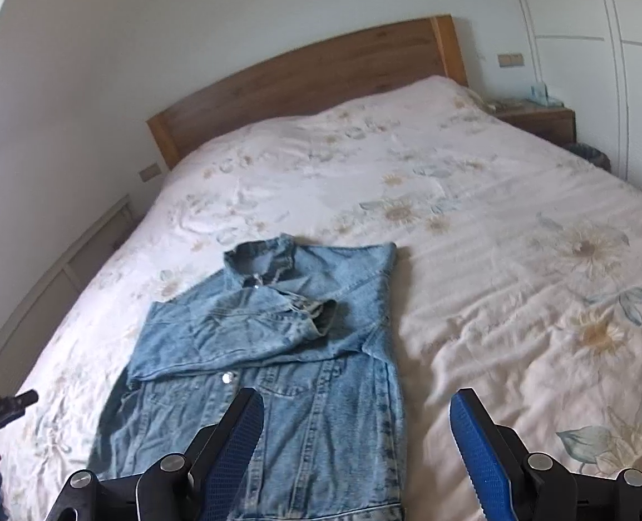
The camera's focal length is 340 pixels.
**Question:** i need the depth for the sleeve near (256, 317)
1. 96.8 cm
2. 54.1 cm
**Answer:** 2

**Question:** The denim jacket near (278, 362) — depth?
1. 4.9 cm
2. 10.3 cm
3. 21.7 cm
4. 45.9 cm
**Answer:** 4

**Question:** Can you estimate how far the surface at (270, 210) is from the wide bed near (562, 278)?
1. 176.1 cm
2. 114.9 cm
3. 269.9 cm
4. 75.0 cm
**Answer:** 4

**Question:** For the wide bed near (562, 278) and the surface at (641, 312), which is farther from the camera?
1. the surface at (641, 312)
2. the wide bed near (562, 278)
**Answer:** 2

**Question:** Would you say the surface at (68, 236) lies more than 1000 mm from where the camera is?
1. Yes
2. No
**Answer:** 1

